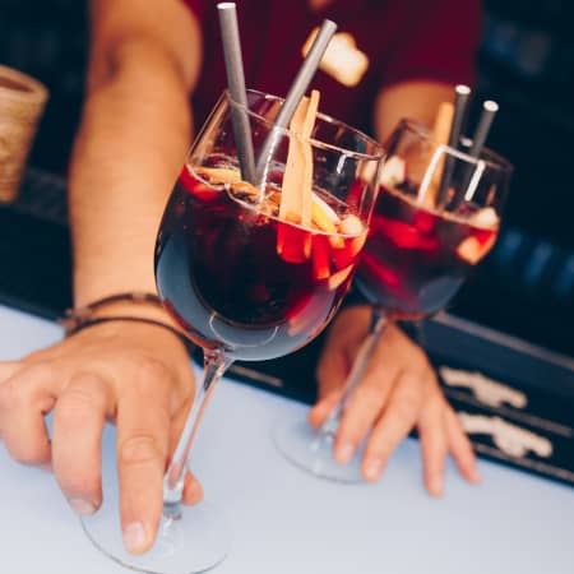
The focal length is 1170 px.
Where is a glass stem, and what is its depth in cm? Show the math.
Pixel: (190, 431)
Edge pixels: (165, 515), (218, 350)
Span in the image = sqrt((218 - 165)^2 + (515 - 350)^2) = 173 px
True span ≈ 8.4 cm
Depth = focal length * true span / span in the image = 1170 * 8.4 / 173 = 56.8 cm
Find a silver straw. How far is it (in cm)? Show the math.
Pixel: (295, 95)
Edge pixels: (258, 181), (331, 21)
Span in the image = sqrt((331 - 258)^2 + (181 - 21)^2) = 176 px
True span ≈ 7.6 cm
Depth = focal length * true span / span in the image = 1170 * 7.6 / 176 = 50.5 cm
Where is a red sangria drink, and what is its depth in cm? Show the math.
Pixel: (415, 255)
Edge pixels: (318, 475), (461, 151)
Span in the image = sqrt((461 - 318)^2 + (475 - 151)^2) = 354 px
True span ≈ 20.0 cm
Depth = focal length * true span / span in the image = 1170 * 20.0 / 354 = 66.1 cm
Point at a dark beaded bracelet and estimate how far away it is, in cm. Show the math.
Pixel: (134, 297)
Edge pixels: (65, 313), (194, 345)
Span in the image = sqrt((194 - 65)^2 + (345 - 313)^2) = 133 px
True span ≈ 7.4 cm
Depth = focal length * true span / span in the image = 1170 * 7.4 / 133 = 65.1 cm
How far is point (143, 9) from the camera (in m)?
0.952
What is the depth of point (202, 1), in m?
0.965
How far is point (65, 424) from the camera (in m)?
0.535
